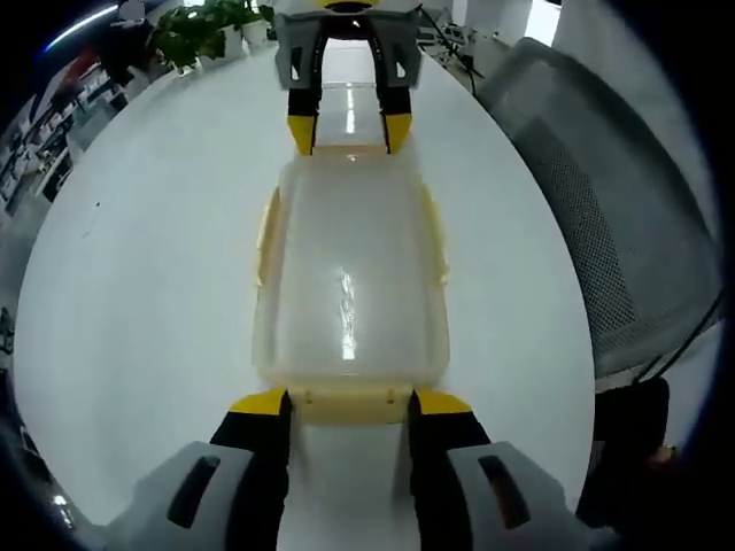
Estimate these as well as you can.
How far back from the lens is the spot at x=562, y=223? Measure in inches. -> Approximately 8.6 inches
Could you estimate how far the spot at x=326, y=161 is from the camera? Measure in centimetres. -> Approximately 18.9 centimetres
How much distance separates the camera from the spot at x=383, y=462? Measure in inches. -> Approximately 4.2 inches
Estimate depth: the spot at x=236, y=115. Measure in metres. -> Approximately 0.238 metres
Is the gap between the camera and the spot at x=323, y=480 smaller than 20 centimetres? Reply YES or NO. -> YES
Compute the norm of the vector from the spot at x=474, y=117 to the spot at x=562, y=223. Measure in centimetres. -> Approximately 17.6 centimetres
